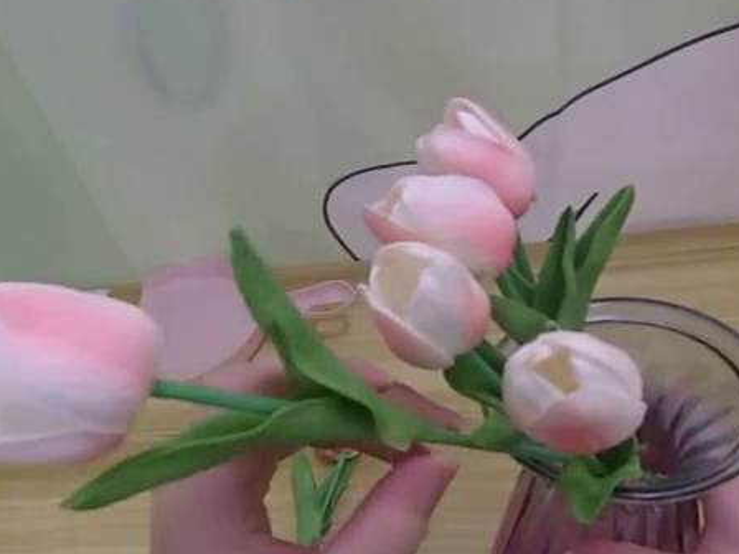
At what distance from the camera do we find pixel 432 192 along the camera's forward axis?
0.816 ft

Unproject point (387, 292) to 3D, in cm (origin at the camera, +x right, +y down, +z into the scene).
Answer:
(0.5, 0.5, 23.9)

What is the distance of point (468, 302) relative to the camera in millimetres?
234

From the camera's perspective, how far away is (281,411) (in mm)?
189

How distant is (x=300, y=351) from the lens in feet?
0.649

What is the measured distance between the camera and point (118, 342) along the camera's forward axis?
15.4cm

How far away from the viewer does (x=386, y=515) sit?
0.741 feet

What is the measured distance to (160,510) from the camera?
0.224 m

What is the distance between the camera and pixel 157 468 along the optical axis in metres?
0.168

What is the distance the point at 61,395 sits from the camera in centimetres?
14.8

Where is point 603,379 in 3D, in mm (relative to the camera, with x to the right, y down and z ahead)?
(54, 27, 193)
